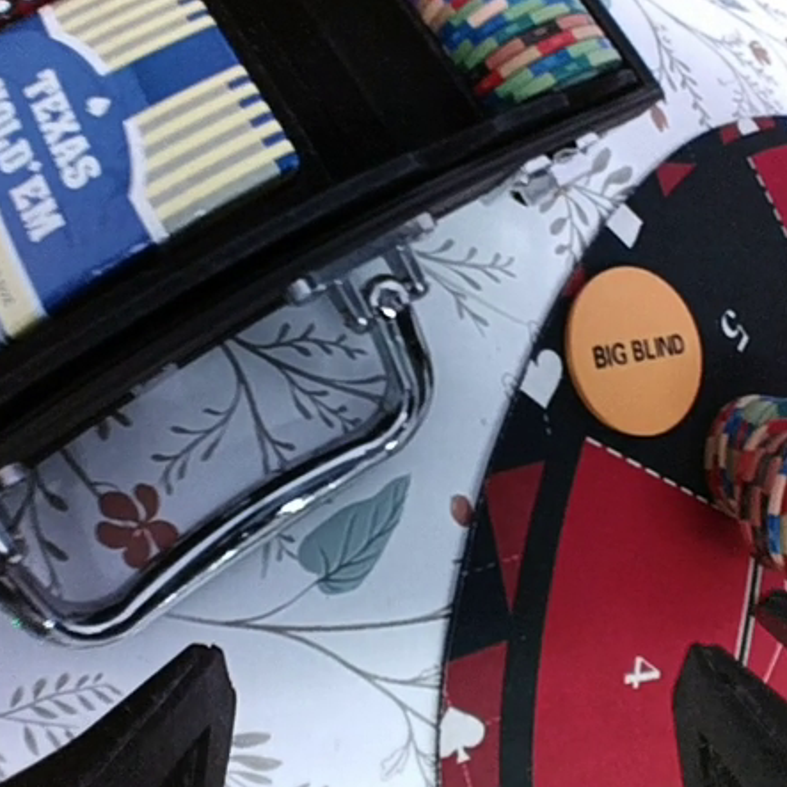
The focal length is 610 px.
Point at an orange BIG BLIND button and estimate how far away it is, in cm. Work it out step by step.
Position in the image: (631, 329)
Edges: (633, 269), (633, 434)
Apparent span = 434 - 269 = 165 px
True span ≈ 4.8 cm
Depth = focal length · true span / apparent span = 610 · 4.8 / 165 = 17.7 cm
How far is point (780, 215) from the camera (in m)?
0.212
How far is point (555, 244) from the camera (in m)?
0.167
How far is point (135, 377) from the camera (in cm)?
9.3
